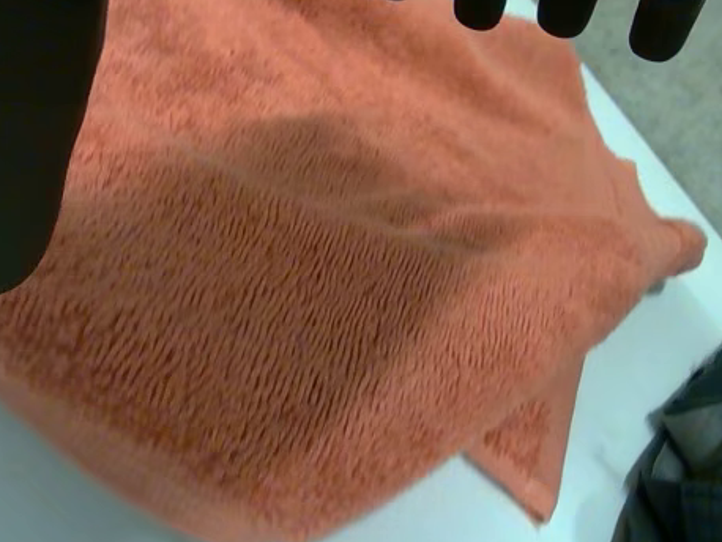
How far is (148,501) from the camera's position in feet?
0.434

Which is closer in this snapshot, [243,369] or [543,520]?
[243,369]

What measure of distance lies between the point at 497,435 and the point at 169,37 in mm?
166

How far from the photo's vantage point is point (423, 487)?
179 mm

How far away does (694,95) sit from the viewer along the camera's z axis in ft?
1.725

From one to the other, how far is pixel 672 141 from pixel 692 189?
0.156 ft

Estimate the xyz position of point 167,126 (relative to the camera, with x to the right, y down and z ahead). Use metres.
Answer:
(-0.056, -0.042, 0.180)

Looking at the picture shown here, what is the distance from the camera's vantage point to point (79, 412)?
132 millimetres

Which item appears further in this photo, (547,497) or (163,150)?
(547,497)

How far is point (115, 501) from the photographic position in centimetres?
12.9

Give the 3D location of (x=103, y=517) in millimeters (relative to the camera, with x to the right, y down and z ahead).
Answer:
(-52, 50, 127)

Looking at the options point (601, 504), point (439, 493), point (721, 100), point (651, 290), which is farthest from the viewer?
point (721, 100)

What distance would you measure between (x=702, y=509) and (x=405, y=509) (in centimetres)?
10.5

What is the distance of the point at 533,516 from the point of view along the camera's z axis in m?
0.200

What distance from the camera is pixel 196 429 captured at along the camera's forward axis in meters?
0.143

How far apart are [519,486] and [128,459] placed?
123mm

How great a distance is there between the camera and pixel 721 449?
24.3 centimetres

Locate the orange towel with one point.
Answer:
(312, 300)
